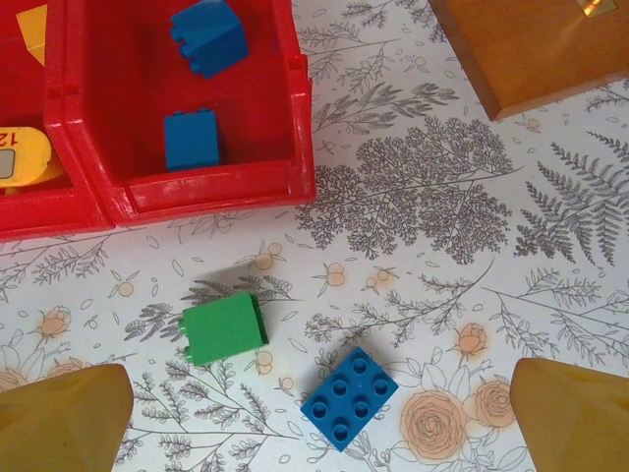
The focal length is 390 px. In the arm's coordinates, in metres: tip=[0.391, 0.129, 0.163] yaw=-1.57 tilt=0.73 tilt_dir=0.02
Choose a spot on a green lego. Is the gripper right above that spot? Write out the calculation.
Green lego: at (223, 328)
Going straight down, the gripper lands at: (323, 364)
Offset right in the picture ≈ -0.054 m
Offset up in the picture ≈ 0.019 m
Picture right, in the arm's axes = (cos(yaw), sin(yaw)) = (cos(-1.57), sin(-1.57)) = (0.001, -1.000)
Picture up, in the arm's axes = (-sin(yaw), cos(yaw)) = (1.000, 0.001)
Move = offset right × picture right + offset up × picture up = -0.054 × (0.001, -1.000) + 0.019 × (1.000, 0.001) = (0.019, 0.054) m
Target = tip + move = (0.391, 0.129) + (0.019, 0.054) = (0.410, 0.183) m
Length of the move = √(0.019² + 0.054²) = 0.057 m
Lined up (within 0.02 m)? 0.057 ≥ 0.02, so no
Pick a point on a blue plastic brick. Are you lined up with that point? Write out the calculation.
Blue plastic brick: at (346, 402)
Going straight down, the gripper lands at: (323, 364)
Offset right in the picture ≈ 0.012 m
Offset up in the picture ≈ -0.020 m
Picture right, in the arm's axes = (cos(yaw), sin(yaw)) = (cos(-1.57), sin(-1.57)) = (0.001, -1.000)
Picture up, in the arm's axes = (-sin(yaw), cos(yaw)) = (1.000, 0.001)
Move = offset right × picture right + offset up × picture up = 0.012 × (0.001, -1.000) + (-0.020) × (1.000, 0.001) = (-0.020, -0.012) m
Target = tip + move = (0.391, 0.129) + (-0.020, -0.012) = (0.371, 0.117) m
Length of the move = √((-0.020)² + (-0.012)²) = 0.023 m
Lined up (within 0.02 m)? 0.023 ≥ 0.02, so no
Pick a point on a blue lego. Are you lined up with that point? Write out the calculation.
Blue lego: at (208, 31)
Going straight down, the gripper lands at: (323, 364)
Offset right in the picture ≈ -0.073 m
Offset up in the picture ≈ 0.211 m
Picture right, in the arm's axes = (cos(yaw), sin(yaw)) = (cos(-1.57), sin(-1.57)) = (0.001, -1.000)
Picture up, in the arm's axes = (-sin(yaw), cos(yaw)) = (1.000, 0.001)
Move = offset right × picture right + offset up × picture up = -0.073 × (0.001, -1.000) + 0.211 × (1.000, 0.001) = (0.211, 0.073) m
Target = tip + move = (0.391, 0.129) + (0.211, 0.073) = (0.602, 0.202) m
Length of the move = √(0.211² + 0.073²) = 0.223 m
Lined up (within 0.02 m)? 0.223 ≥ 0.02, so no
